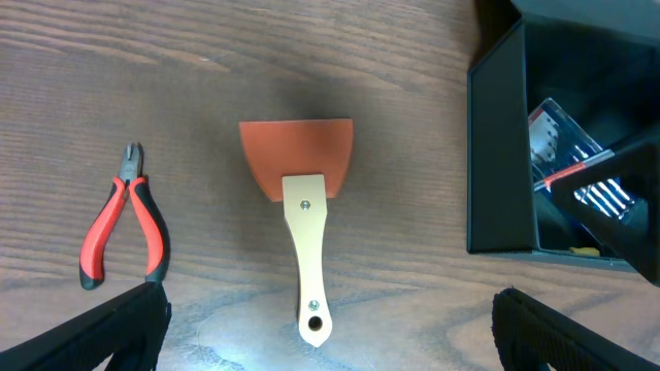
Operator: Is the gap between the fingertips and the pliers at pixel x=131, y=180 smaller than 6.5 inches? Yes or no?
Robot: No
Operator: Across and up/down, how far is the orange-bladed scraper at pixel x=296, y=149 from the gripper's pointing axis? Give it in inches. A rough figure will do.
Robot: Left 1 inch; down 1 inch
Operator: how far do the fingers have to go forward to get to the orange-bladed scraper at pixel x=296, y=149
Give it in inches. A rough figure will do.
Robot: 8 inches
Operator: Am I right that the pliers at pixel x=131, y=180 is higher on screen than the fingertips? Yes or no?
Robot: Yes
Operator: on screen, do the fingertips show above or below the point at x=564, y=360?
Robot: Above
